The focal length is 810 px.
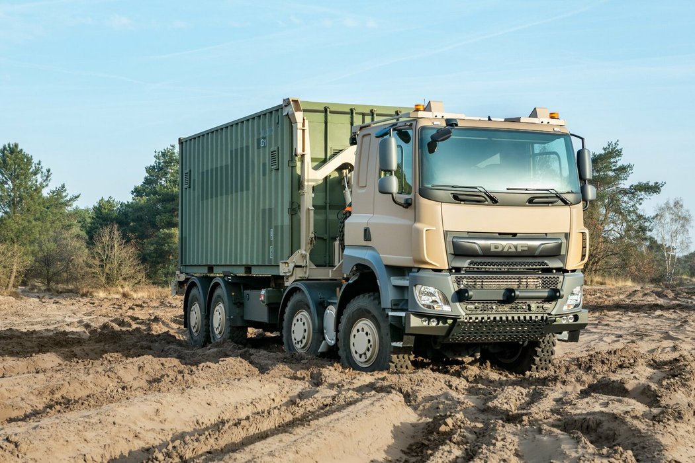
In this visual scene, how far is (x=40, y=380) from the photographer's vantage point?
31.9 feet

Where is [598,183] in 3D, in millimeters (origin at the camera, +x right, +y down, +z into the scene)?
(15891, -3036, 51188)

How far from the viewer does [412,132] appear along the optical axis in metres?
9.30

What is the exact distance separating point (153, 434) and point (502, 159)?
509 cm

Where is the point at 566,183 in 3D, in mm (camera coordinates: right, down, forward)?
(2607, -572, 9641)

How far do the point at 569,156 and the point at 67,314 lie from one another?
64.8 feet

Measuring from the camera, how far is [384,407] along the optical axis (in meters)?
7.29

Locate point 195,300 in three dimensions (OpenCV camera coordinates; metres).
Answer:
(-2.93, 1.33, 15.61)

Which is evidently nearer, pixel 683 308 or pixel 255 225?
pixel 255 225

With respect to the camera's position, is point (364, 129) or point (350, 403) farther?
point (364, 129)

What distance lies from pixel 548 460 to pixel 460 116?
194 inches

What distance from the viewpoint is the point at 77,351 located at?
548 inches

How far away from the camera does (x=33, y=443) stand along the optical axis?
5.80 meters

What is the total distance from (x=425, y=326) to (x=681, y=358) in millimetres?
4669

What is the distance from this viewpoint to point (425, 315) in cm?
910

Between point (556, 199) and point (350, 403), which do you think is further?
point (556, 199)

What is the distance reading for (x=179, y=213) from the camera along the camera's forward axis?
55.8 feet

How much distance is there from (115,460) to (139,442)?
39 cm

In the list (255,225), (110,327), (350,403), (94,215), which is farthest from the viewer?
(94,215)

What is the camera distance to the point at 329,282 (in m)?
11.6

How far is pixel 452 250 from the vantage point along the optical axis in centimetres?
905

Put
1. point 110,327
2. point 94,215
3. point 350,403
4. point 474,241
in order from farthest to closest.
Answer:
point 94,215 > point 110,327 > point 474,241 > point 350,403

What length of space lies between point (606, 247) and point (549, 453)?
1704 inches
